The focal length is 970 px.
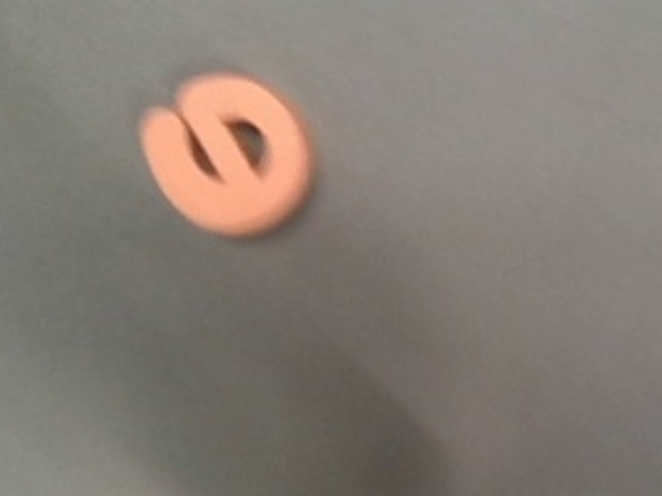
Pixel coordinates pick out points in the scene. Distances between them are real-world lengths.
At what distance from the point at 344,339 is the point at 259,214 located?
0.028 m

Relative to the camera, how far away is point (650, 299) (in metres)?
0.164

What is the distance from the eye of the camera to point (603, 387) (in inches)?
6.66

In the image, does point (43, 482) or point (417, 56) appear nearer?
point (417, 56)

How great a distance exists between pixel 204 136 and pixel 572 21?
64 millimetres

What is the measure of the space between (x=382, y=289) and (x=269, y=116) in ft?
0.117

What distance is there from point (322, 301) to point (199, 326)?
0.023 meters

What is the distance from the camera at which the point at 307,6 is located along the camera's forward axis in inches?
6.50

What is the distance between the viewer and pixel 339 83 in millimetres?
167

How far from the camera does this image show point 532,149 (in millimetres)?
163

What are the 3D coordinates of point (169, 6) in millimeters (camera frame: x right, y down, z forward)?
(-26, -40, 169)

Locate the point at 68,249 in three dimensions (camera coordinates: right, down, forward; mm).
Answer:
(-45, 0, 181)

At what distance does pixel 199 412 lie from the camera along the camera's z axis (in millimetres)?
183

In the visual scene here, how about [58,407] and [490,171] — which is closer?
[490,171]

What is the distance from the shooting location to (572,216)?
0.538 feet

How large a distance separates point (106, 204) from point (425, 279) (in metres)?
0.057

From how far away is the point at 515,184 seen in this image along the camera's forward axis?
165 millimetres

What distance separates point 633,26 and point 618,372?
0.198ft

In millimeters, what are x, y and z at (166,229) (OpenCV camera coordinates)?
(-28, -3, 177)

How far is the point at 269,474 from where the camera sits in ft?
0.601
